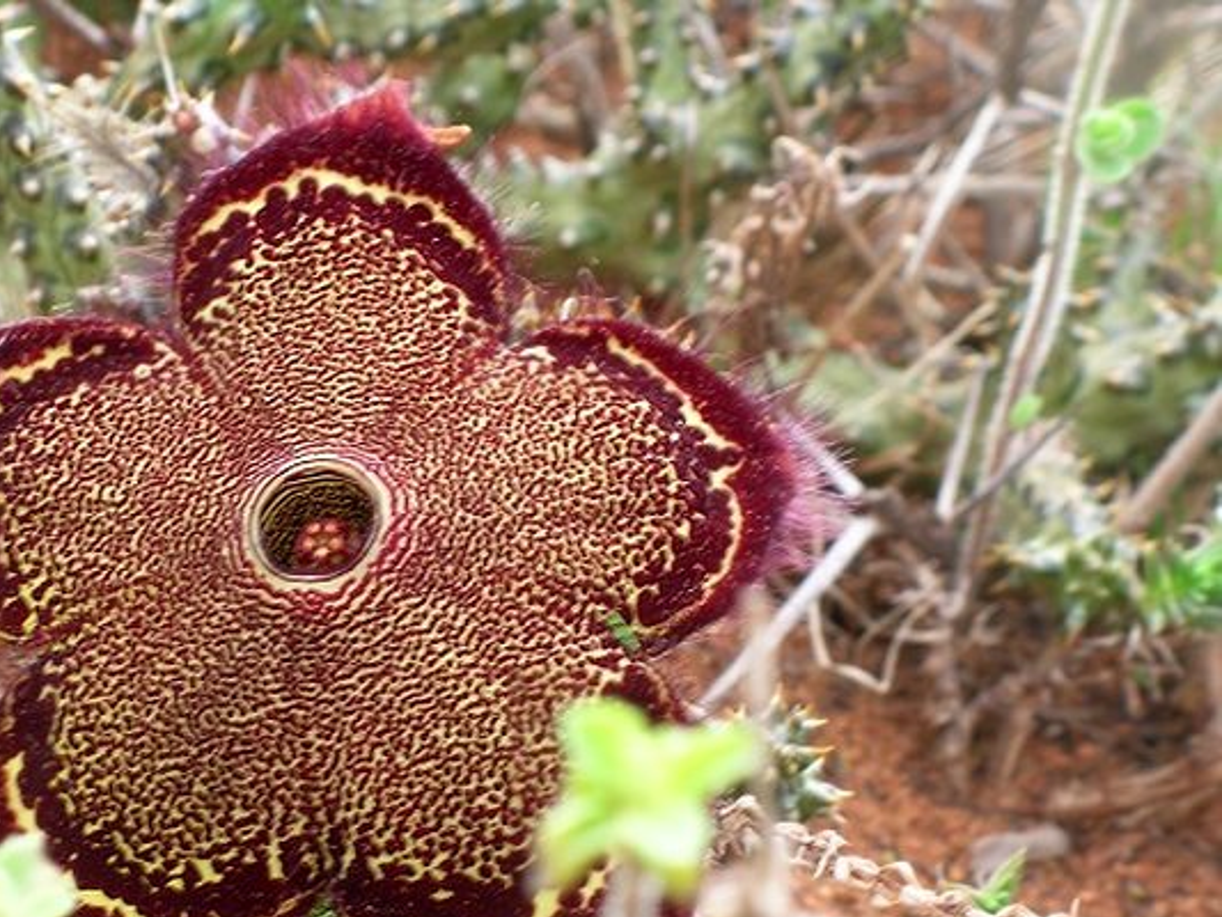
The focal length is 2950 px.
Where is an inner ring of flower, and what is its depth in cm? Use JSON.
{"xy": [317, 521], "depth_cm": 36.8}
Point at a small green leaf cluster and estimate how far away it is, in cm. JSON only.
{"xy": [640, 792], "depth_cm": 24.1}
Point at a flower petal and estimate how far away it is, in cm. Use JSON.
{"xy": [19, 461], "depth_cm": 35.4}
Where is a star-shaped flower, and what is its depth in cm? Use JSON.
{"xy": [312, 562], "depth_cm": 36.3}
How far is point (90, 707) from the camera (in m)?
0.348
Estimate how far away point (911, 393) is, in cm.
51.2
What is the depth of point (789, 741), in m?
0.397
